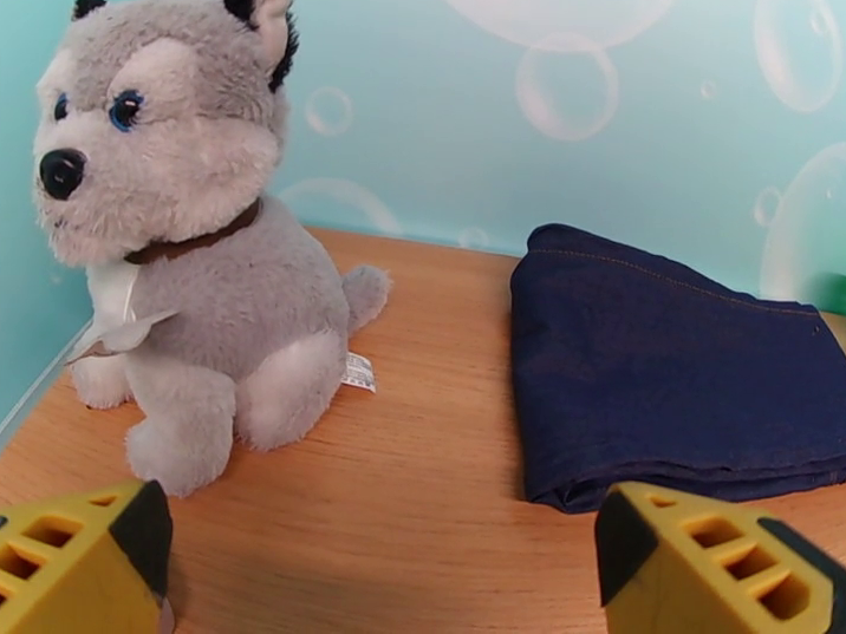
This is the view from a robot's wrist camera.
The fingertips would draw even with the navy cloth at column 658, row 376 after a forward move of 15 centimetres.
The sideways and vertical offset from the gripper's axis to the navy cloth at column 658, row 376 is 17 centimetres to the right and 9 centimetres down.
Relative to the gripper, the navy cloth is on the right.
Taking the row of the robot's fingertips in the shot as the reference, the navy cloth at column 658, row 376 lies above it.
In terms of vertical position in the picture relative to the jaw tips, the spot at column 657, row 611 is further down.
